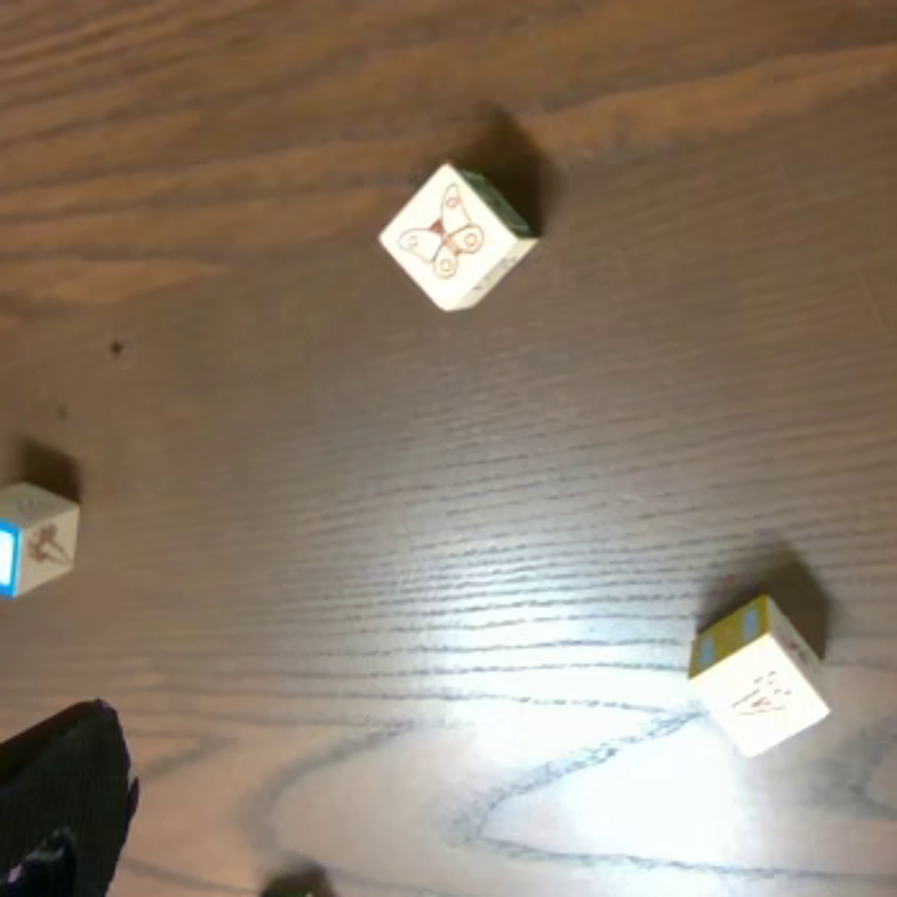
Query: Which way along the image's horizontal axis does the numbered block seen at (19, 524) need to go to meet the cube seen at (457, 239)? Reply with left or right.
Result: right
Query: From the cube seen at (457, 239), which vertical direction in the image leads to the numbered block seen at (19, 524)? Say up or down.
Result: down
